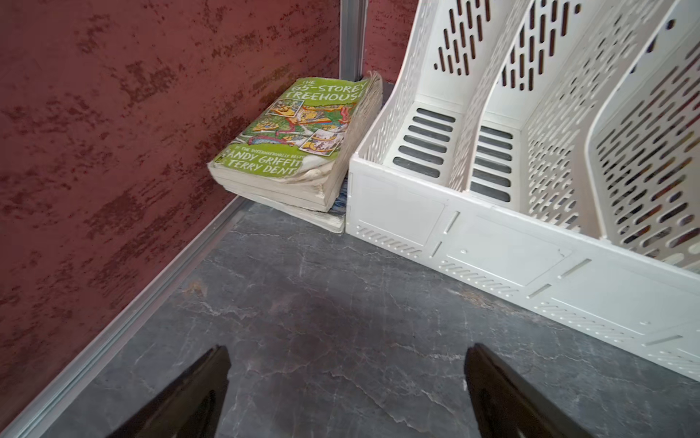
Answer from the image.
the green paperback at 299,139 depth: 0.259 metres
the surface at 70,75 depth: 0.151 metres
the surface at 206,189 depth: 0.276 metres
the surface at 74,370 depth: 0.208 metres
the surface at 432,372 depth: 0.180 metres
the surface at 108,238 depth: 0.203 metres
